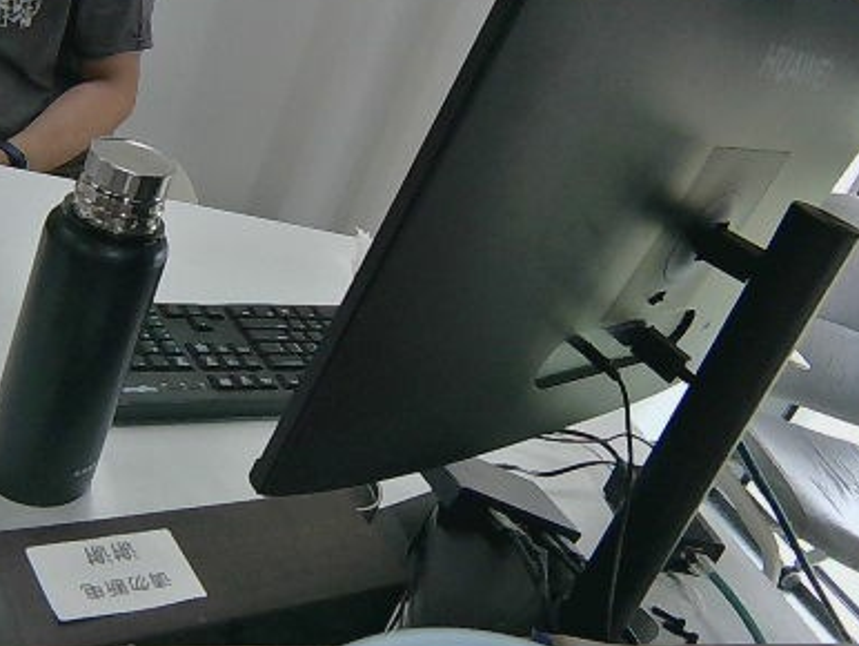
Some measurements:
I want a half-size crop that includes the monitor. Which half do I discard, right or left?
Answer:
left
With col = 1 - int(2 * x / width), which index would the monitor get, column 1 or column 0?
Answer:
column 0
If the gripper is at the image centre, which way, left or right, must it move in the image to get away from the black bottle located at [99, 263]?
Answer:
right
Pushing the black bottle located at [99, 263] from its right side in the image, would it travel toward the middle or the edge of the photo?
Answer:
the edge
